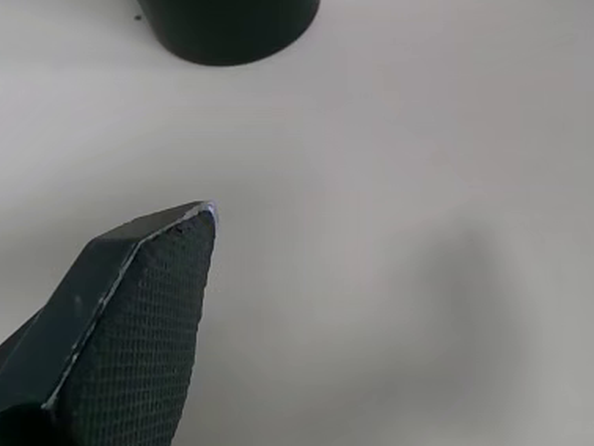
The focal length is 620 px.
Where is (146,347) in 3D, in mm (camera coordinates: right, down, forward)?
(-17, 14, 77)

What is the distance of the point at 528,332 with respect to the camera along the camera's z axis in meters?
0.14

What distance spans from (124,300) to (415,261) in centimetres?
9.1

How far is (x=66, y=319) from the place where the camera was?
6.8cm

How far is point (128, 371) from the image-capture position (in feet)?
0.24

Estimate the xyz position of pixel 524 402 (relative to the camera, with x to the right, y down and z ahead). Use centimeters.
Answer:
(4.7, 3.7, 12.7)

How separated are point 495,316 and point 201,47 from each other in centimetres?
12.0

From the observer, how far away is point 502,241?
15.0 cm

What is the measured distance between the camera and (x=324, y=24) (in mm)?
204

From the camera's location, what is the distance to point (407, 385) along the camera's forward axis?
0.439ft

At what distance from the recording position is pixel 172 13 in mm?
190

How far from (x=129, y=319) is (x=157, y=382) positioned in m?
0.01

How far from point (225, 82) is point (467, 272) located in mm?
98

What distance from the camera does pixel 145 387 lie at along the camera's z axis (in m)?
0.08

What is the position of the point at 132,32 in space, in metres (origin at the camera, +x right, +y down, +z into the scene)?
(-0.055, -0.065, 0.211)

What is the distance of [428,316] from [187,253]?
0.07 metres

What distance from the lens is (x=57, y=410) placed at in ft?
0.20
